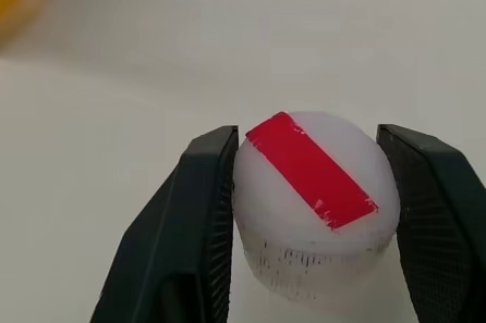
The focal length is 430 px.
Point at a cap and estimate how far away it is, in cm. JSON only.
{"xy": [314, 203], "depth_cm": 7.6}
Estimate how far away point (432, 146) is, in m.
0.08
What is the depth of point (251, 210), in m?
0.08
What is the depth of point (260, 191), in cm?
8.0
